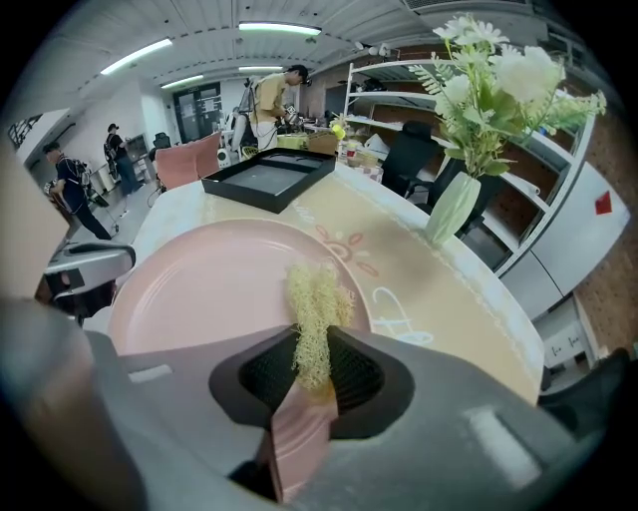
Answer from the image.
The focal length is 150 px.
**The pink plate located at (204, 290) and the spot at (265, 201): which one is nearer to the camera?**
The pink plate located at (204, 290) is closer to the camera.

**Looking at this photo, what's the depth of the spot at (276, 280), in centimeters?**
It's 15.4 centimeters away.

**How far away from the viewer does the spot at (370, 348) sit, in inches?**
The camera is 2.6 inches from the spot at (370, 348).

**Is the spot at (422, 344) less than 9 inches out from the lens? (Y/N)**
Y

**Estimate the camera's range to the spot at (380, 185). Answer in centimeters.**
That's 38.4 centimeters.

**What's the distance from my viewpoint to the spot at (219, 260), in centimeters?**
Roughly 16.3 centimeters.

